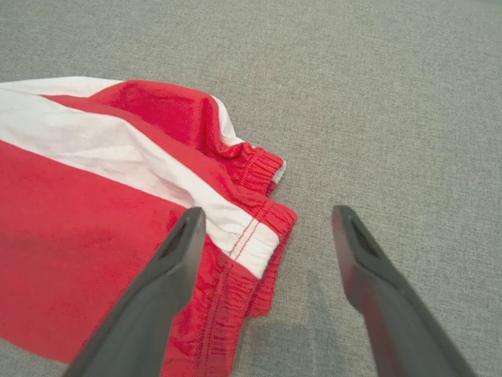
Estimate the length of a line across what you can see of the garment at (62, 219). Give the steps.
Physical span: about 17.3 cm
Opposite edges: (35, 352), (91, 78)
Apparent span = sqrt((91 - 35)^2 + (352 - 78)^2) = 280 px
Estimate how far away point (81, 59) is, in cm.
26.0
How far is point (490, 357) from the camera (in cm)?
18.6
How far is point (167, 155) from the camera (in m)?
0.162
